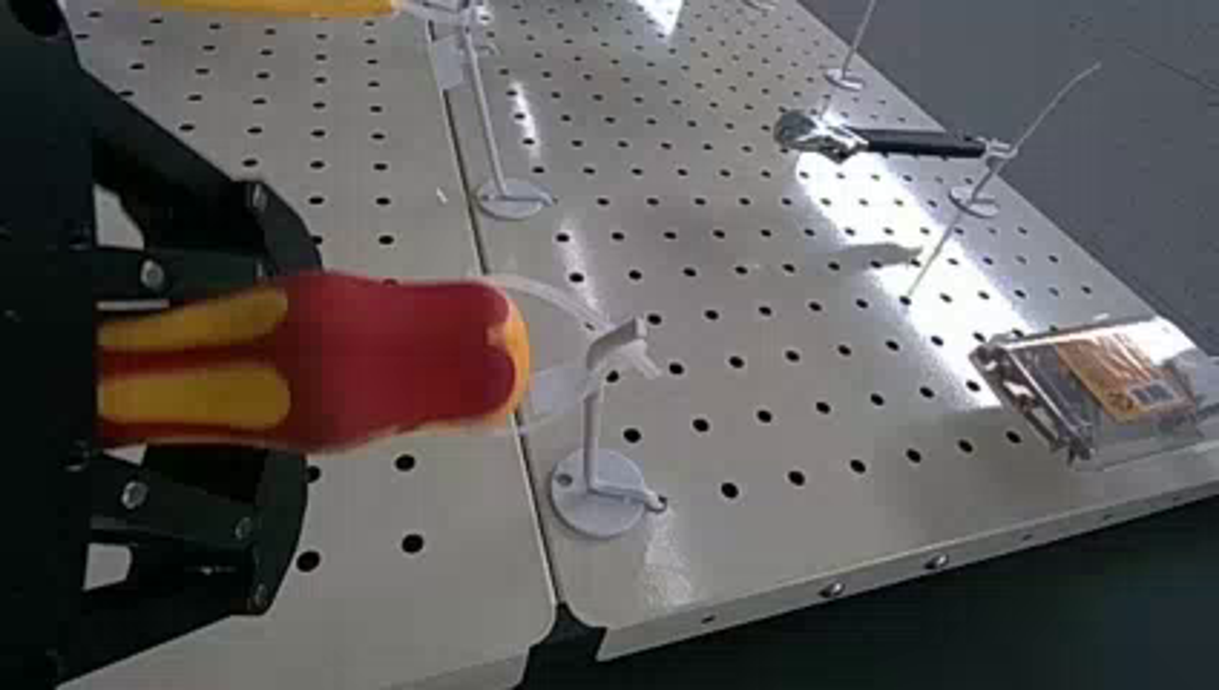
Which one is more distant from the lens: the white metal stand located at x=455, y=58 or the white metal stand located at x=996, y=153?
That would be the white metal stand located at x=996, y=153.

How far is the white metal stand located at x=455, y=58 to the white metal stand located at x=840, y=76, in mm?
approx 392 millimetres

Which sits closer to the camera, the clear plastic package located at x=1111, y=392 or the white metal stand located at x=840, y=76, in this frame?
The clear plastic package is nearer the lens.

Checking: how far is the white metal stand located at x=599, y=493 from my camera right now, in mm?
Roughly 211 millimetres.

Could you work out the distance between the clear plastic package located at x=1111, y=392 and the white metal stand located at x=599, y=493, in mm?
They're about 210 millimetres apart.

